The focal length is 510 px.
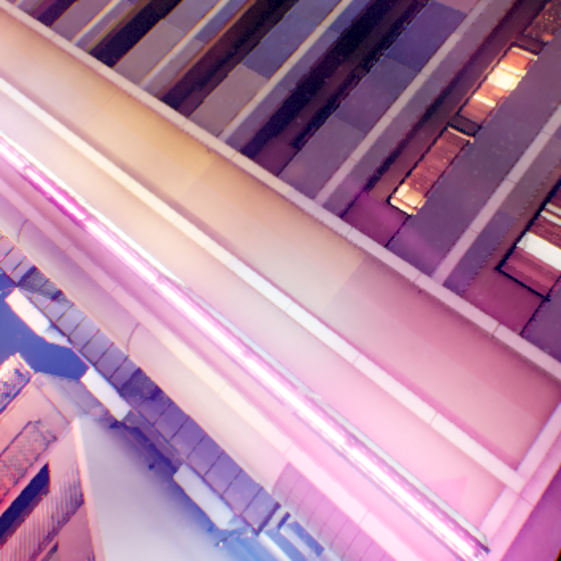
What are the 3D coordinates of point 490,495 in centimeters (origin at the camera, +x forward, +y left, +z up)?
(824, -355, -361)

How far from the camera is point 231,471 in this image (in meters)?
13.0

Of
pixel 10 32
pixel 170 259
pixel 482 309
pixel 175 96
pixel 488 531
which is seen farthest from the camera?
pixel 10 32

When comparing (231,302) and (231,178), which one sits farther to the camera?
(231,178)

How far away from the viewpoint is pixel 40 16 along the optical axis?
57.0 feet

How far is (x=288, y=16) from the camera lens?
1319cm

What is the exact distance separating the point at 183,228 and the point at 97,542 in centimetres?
741

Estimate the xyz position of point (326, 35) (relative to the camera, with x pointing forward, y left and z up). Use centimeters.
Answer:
(1255, -121, 619)

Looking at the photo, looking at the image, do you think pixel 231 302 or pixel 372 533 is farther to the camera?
pixel 231 302

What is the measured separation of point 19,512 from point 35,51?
1435 cm

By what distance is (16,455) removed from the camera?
62.9ft

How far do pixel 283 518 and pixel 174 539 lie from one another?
4.24 meters

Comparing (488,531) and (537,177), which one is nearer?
(488,531)

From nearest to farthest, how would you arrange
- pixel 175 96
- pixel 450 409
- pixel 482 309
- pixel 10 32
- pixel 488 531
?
pixel 488 531 < pixel 450 409 < pixel 482 309 < pixel 175 96 < pixel 10 32

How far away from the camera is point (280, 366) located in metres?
9.45

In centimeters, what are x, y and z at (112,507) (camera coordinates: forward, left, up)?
(1407, 408, -570)

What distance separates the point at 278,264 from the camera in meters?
11.0

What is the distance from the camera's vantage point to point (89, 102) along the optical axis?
14639 millimetres

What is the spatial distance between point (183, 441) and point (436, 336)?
6672 millimetres

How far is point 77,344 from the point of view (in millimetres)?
13722

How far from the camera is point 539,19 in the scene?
41.2 ft

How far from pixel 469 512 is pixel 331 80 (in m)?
11.0

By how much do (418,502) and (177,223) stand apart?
776cm
